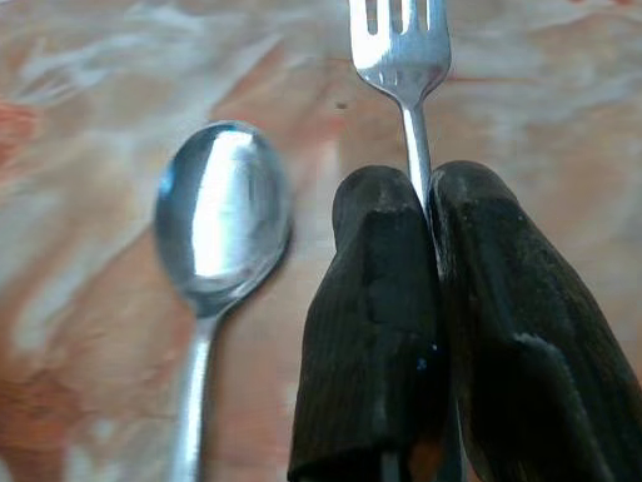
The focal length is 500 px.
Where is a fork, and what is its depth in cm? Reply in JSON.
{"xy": [397, 39], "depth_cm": 13.5}
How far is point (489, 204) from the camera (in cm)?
7.5
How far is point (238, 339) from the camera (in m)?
0.136
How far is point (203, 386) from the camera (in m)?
0.128
